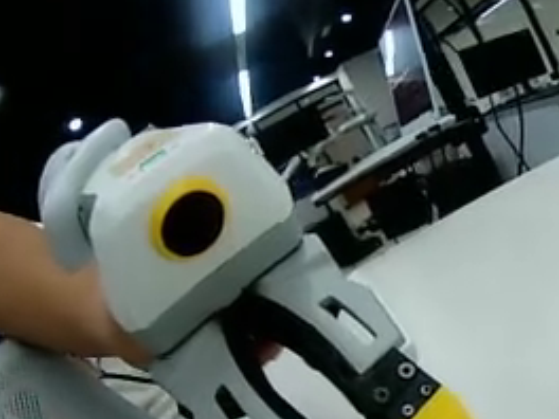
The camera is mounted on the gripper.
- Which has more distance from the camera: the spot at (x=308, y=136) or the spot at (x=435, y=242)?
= spot at (x=308, y=136)
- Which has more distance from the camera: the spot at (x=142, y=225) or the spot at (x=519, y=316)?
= spot at (x=519, y=316)
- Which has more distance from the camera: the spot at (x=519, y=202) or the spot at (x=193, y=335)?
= spot at (x=519, y=202)
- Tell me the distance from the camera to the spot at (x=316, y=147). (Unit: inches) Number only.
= 144.6
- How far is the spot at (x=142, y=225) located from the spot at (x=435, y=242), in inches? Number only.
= 16.7
